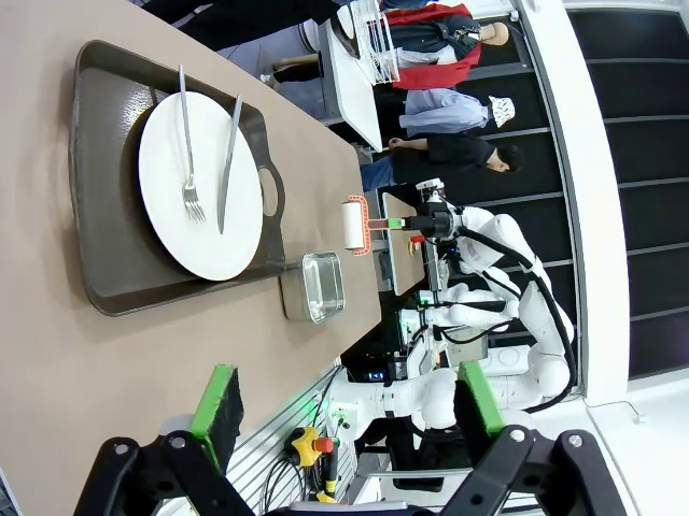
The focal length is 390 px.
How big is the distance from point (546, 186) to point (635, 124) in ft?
4.850

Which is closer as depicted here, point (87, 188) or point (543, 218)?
point (87, 188)

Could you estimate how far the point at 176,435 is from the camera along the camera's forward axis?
0.116 m

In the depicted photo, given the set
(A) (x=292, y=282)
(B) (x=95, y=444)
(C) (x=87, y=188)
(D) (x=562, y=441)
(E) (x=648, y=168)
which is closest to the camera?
(D) (x=562, y=441)

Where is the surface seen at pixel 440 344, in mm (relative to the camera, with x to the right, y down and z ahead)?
(797, 658, 3083)

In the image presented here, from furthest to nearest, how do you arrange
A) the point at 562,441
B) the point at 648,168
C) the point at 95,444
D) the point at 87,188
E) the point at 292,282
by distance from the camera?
the point at 648,168
the point at 292,282
the point at 87,188
the point at 95,444
the point at 562,441

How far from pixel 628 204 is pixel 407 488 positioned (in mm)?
3951

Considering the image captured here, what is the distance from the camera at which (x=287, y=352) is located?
2.222 feet

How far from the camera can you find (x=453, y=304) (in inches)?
82.98

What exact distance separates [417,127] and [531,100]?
2.494m

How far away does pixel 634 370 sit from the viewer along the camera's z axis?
3952 millimetres

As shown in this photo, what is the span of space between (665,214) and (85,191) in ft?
17.563

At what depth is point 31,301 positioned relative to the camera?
25.7 cm

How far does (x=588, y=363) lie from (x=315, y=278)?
468.8 cm

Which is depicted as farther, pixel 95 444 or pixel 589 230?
pixel 589 230

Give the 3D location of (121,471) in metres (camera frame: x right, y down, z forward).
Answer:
(-0.068, 0.064, 0.095)

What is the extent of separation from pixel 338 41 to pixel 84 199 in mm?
1257

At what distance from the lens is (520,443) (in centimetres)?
11.3

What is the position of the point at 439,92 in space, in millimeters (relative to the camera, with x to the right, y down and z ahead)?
(669, -1186, 2480)

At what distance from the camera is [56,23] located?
0.884 ft

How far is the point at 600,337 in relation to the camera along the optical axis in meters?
3.988

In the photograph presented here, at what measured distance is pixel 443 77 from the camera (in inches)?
79.90

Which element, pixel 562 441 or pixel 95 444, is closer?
pixel 562 441
